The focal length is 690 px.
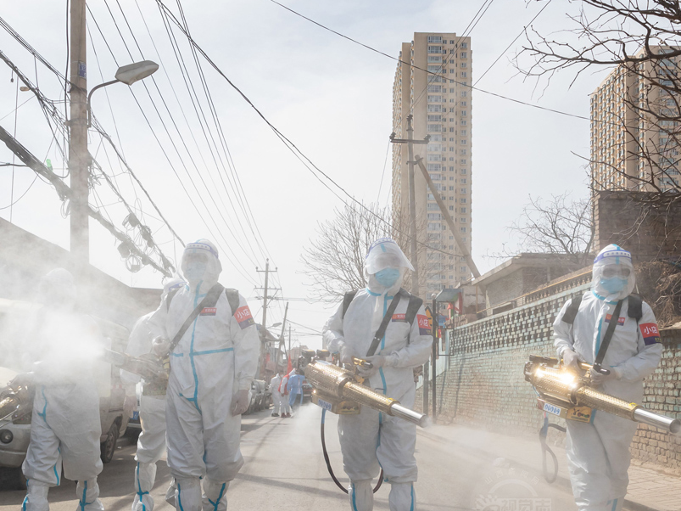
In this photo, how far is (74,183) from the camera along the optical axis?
9.70 metres

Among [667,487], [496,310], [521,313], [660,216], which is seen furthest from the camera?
[496,310]

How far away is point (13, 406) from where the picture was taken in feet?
15.5

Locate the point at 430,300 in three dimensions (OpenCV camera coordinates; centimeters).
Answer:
(357, 181, 2740)

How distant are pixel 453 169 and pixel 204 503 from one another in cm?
7619

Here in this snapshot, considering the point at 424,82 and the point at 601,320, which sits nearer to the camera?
the point at 601,320

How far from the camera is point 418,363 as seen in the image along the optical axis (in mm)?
4572

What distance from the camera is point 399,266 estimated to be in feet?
15.8

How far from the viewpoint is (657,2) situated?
4.70 metres

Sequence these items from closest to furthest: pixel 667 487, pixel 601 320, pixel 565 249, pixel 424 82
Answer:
pixel 601 320 → pixel 667 487 → pixel 565 249 → pixel 424 82

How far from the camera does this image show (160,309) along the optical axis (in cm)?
512

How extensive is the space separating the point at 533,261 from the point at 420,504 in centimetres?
1571

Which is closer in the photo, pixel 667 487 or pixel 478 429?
pixel 667 487

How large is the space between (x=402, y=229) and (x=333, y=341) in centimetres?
2536

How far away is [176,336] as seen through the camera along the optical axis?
479 cm

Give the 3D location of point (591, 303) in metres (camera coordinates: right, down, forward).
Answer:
(1.79, 0.34, 4.95)

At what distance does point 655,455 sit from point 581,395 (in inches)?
226

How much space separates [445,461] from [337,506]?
15.2 feet

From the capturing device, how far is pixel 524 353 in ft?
50.8

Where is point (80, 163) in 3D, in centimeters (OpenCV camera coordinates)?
(-374, -132, 978)

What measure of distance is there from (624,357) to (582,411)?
0.52 metres

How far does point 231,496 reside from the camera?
6.37m
